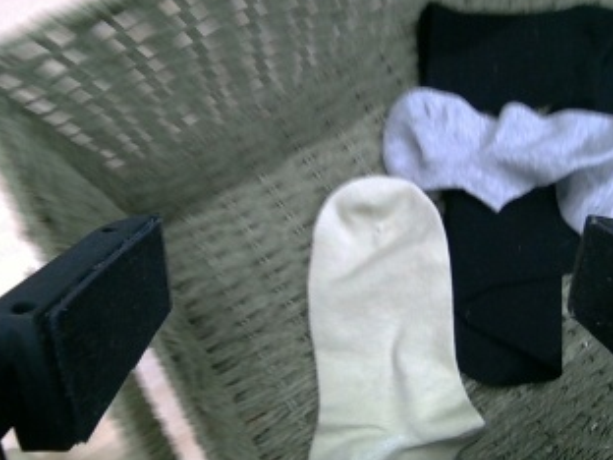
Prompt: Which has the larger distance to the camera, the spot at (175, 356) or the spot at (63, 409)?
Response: spot at (175, 356)

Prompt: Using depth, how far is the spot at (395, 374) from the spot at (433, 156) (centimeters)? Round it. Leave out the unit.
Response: 12

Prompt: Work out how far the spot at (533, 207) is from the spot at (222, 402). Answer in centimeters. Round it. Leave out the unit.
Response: 20

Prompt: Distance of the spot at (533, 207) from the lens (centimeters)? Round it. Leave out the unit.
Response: 23

